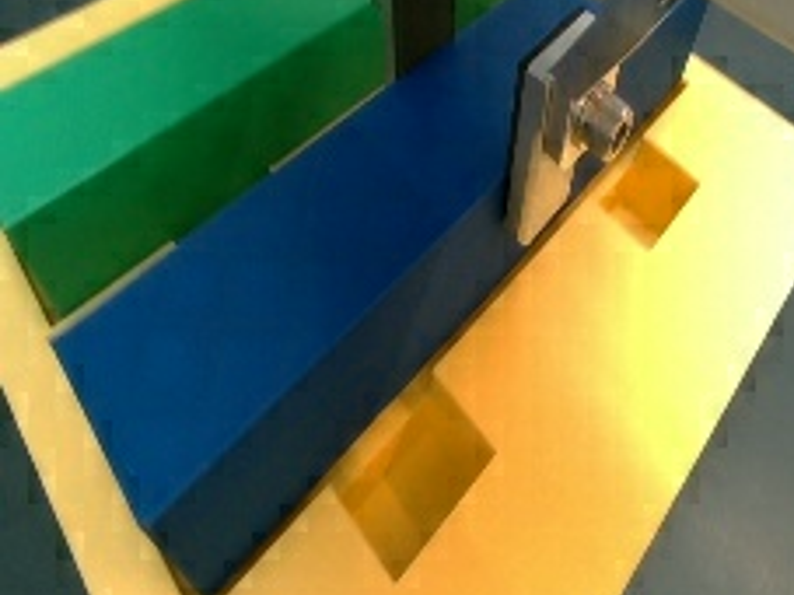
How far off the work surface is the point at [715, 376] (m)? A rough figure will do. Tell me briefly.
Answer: It's 0.05 meters up.
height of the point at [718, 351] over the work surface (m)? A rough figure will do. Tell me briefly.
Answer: Its height is 0.05 meters.
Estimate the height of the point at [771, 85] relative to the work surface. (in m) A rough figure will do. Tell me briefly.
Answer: Its height is 0.00 meters.
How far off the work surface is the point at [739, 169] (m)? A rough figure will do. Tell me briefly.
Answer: Its height is 0.05 meters.
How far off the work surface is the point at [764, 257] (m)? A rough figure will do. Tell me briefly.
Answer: It's 0.05 meters up.
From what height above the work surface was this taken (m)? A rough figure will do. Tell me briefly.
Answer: It's 0.18 meters up.
